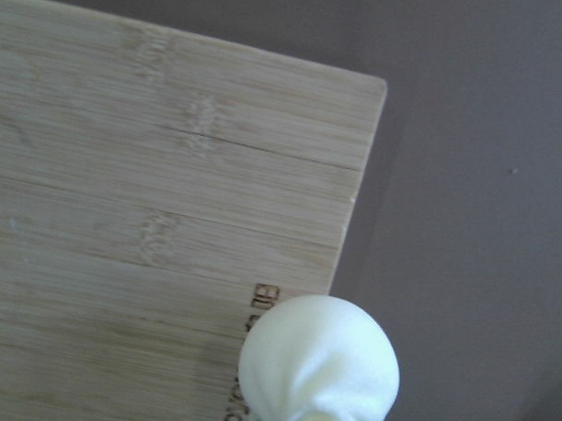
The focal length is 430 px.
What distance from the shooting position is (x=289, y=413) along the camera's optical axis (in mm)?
122

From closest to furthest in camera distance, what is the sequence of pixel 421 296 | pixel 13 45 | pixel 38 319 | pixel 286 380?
pixel 286 380
pixel 13 45
pixel 38 319
pixel 421 296

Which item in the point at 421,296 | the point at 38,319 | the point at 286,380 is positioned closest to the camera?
the point at 286,380

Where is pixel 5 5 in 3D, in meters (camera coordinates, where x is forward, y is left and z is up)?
(0.159, 0.103, 0.077)

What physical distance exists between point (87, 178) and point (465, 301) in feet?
0.60

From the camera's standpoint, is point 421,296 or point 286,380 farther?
point 421,296

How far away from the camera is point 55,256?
0.588 ft

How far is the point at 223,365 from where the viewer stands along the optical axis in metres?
0.19

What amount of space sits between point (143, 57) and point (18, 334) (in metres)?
0.13

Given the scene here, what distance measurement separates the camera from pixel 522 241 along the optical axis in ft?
0.67

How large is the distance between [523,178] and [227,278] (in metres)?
0.14

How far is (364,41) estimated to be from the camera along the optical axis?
0.18 metres

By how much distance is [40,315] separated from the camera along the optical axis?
0.18 meters

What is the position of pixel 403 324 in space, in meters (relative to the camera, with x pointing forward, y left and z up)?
(0.210, -0.060, -0.056)

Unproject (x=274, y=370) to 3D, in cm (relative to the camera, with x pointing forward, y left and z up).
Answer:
(13.0, 0.2, -4.9)

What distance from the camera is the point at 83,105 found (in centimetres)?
16.8

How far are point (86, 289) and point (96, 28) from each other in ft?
0.35

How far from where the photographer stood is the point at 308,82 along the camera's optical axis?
0.17 metres

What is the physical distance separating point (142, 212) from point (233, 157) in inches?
1.74

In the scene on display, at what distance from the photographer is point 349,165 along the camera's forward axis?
0.18 metres

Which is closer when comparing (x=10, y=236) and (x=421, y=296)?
(x=10, y=236)

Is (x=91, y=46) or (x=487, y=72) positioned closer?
(x=91, y=46)

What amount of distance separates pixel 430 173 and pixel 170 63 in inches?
4.78
